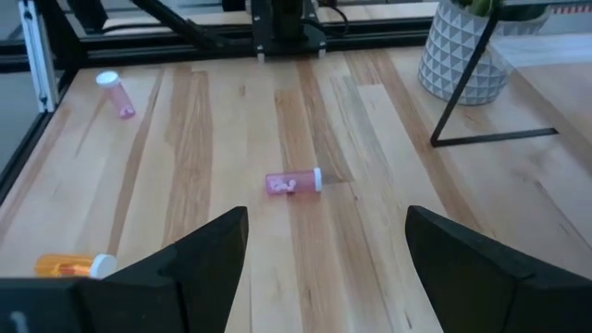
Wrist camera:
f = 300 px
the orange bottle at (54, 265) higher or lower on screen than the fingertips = lower
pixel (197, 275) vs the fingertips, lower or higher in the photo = lower
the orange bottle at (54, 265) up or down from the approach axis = down
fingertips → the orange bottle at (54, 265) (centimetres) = 30.3
